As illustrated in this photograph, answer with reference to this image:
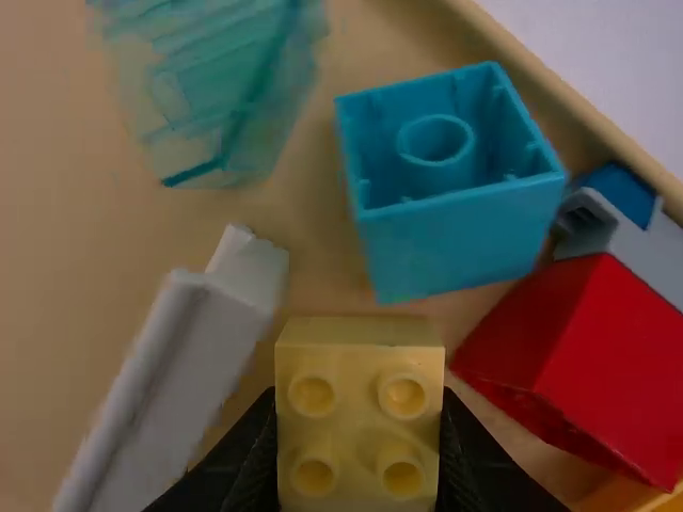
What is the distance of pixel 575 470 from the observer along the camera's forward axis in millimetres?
106

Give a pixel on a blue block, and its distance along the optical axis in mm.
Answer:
(459, 236), 70 mm

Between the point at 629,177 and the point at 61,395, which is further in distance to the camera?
the point at 61,395

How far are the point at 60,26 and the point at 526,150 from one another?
0.099 m

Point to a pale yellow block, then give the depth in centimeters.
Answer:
[360,400], 7.8 centimeters

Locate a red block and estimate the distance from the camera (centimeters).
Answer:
(566, 364), 7.0 centimeters

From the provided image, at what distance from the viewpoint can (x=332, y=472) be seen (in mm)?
78

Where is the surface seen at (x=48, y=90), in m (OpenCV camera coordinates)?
(-0.067, -0.038, 0.091)

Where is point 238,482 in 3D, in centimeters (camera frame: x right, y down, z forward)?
(-1.6, 3.2, 5.9)

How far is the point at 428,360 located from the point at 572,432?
2.9cm

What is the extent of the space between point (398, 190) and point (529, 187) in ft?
0.076

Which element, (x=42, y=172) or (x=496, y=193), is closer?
(x=496, y=193)

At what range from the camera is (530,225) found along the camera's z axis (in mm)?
69

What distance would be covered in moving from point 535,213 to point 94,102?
0.310 feet

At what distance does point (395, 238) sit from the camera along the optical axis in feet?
0.225

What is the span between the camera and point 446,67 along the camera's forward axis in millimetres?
88

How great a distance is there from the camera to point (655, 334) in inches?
2.93

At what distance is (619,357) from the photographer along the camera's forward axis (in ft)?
0.238

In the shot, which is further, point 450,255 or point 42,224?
point 42,224

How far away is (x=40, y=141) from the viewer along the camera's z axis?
0.307 feet
